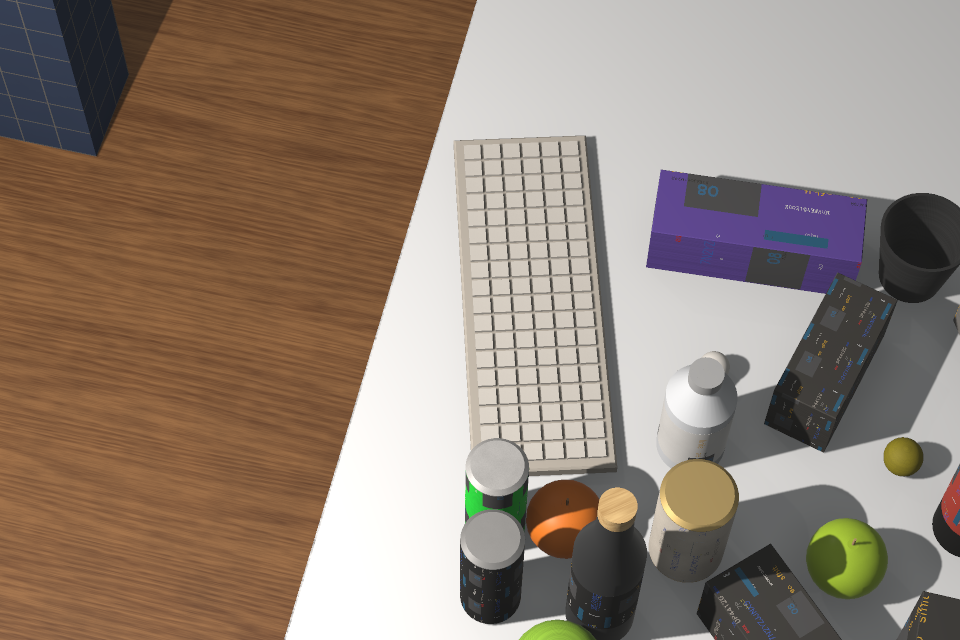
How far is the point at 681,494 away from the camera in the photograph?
66.67 inches

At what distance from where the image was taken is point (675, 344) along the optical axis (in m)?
1.900

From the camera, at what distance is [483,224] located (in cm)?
194.2

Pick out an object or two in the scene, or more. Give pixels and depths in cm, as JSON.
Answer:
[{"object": "bottle", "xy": [607, 568], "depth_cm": 162.3}, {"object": "can", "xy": [693, 520], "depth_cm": 168.2}]

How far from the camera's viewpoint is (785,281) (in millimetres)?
1920

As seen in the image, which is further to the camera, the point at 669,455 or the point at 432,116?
the point at 432,116

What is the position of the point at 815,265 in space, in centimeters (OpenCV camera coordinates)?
(31.0, -5.0, 188.6)

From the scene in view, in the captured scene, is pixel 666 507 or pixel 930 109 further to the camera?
pixel 930 109

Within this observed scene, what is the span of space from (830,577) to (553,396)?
0.299 m

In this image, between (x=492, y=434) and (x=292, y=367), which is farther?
(x=292, y=367)

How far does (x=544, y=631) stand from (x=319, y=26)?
1.405m

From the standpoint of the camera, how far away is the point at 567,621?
170.8 cm

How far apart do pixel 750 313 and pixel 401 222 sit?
902mm

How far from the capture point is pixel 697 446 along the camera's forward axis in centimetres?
178.4

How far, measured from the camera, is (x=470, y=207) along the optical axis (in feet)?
6.400

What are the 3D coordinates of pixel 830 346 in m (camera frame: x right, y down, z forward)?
(0.313, 0.024, 1.821)

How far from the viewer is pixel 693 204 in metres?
1.896

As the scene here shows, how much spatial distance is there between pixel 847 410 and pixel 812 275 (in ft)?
0.432
